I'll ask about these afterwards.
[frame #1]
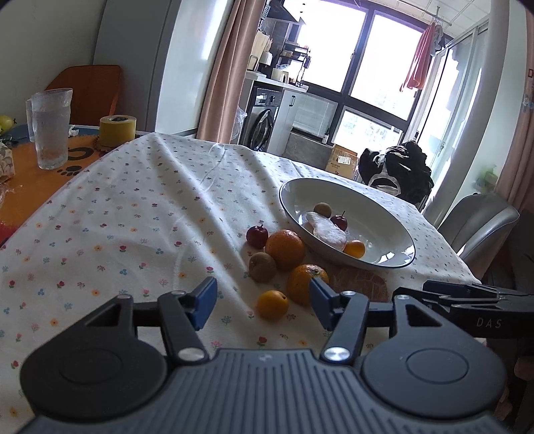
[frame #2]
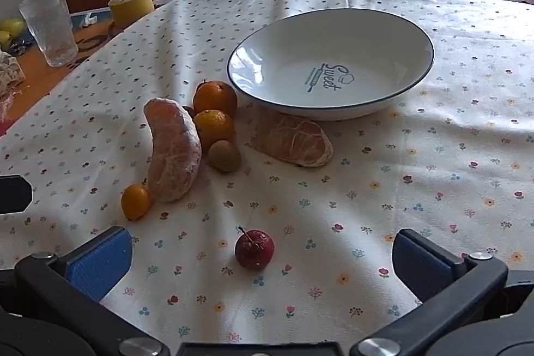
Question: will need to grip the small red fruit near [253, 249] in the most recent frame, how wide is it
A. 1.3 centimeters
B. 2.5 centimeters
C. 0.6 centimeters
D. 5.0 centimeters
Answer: B. 2.5 centimeters

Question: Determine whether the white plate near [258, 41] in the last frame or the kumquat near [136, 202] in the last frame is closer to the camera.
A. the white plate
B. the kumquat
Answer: B. the kumquat

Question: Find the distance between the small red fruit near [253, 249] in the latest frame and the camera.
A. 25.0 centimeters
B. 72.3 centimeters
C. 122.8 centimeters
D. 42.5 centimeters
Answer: A. 25.0 centimeters

